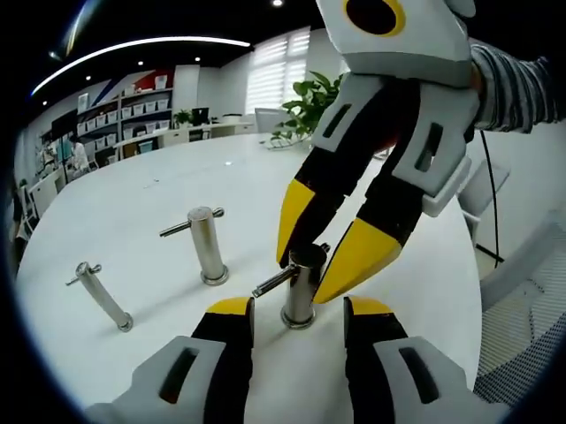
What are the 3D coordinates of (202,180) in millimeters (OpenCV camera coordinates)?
(-191, -74, 351)

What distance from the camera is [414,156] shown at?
2.53 inches

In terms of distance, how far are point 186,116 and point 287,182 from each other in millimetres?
3109

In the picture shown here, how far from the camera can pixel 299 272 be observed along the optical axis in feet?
0.291

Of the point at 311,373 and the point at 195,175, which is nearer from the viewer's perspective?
the point at 311,373

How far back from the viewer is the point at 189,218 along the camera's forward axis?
4.45 inches

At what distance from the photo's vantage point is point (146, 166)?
459mm

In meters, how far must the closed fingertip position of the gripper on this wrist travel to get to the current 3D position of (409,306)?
0.102

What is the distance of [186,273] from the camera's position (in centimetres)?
14.7

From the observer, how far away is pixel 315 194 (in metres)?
0.091

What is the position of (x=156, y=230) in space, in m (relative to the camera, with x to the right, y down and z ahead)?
(-0.178, 0.019, 0.193)

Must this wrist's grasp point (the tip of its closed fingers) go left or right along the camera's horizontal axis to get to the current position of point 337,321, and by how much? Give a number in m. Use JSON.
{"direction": "right", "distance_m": 0.028}

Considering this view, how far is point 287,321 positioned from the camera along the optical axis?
117 mm

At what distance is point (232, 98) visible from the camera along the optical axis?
3.812m

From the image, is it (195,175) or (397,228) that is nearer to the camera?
(397,228)

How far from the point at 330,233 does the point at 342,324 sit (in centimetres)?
12.0

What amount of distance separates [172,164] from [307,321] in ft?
1.824

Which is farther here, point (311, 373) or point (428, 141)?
point (311, 373)

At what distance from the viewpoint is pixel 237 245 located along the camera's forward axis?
0.630 ft

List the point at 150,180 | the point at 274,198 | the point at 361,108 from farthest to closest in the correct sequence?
the point at 150,180 > the point at 274,198 > the point at 361,108

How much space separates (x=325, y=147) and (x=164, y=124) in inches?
196.49

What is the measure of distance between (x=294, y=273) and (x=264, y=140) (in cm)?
95.3

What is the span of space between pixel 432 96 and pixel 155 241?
0.274 m

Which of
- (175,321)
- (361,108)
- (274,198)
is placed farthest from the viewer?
(274,198)

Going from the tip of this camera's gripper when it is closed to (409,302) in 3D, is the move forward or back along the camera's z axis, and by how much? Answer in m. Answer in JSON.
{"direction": "forward", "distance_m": 0.019}

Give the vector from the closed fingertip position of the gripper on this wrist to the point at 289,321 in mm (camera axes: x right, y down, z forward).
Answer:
(-8, 16, 1)

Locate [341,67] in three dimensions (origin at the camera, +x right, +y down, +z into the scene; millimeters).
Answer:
(659, -2112, 1985)
